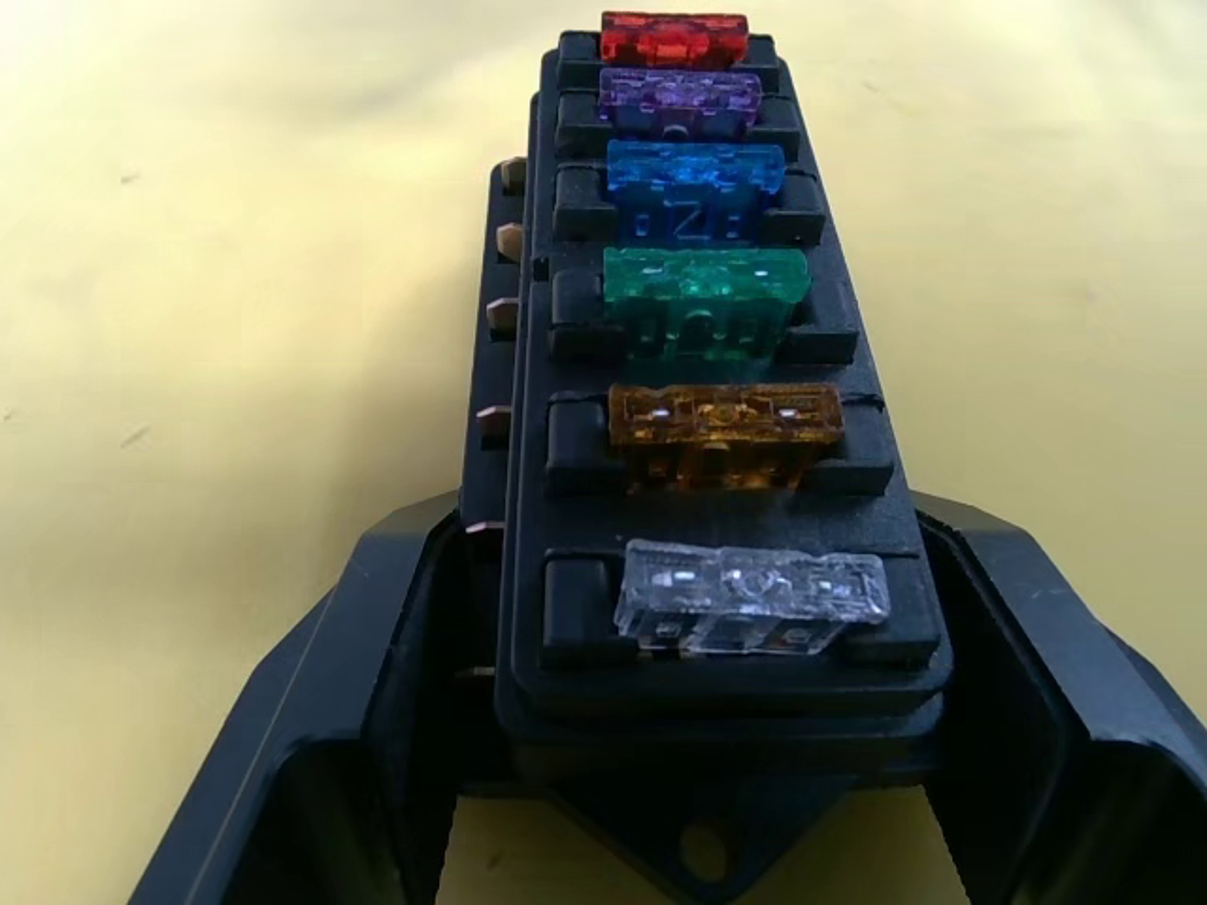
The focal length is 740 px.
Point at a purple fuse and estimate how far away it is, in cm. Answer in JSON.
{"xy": [644, 102], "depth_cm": 9.8}
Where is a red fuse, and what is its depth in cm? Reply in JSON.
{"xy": [634, 38], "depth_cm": 10.7}
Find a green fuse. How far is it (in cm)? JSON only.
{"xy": [710, 302], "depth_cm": 7.5}
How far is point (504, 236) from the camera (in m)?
0.109
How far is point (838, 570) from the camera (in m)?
0.061
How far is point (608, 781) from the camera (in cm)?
6.8
